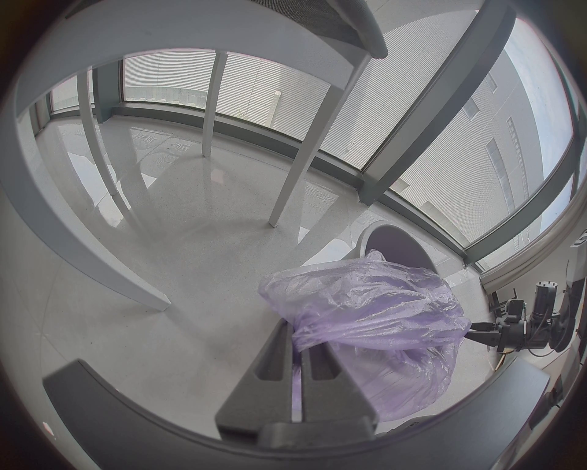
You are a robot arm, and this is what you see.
Distance of the spot at (x=265, y=115) from the lens in centimeters? Round it. Tell me briefly.
The depth is 56 cm.
How far from the camera would you say the spot at (x=205, y=334) is in centimeters? Round it. Tell me briefly.
Roughly 24 cm from the viewpoint.
Would you say the spot at (x=171, y=162) lies more than 20 cm from where the camera is? Answer yes or no.
Yes
